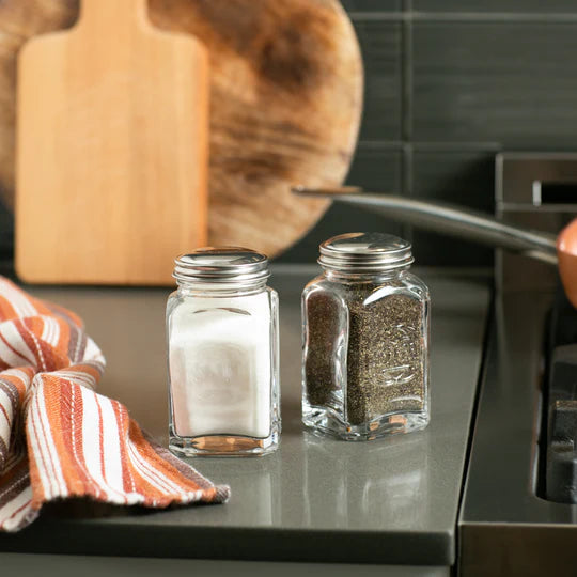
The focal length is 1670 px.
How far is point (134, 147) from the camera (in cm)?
118.7
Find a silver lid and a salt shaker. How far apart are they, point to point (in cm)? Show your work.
Silver lid: pixel (222, 266), depth ≈ 79.3 cm
Salt shaker: pixel (222, 354), depth ≈ 79.5 cm
Offset in the image plane ≈ 4.2 cm
Depth offset = 79.5 - 79.3 = 0.2 cm
Distance = sqrt(offset in the image plane^2 + depth offset^2) = sqrt(4.2^2 + 0.2^2) = 4.2 cm
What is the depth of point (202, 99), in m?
1.176
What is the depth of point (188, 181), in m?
1.173
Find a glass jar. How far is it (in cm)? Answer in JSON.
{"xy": [364, 340], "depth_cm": 80.8}
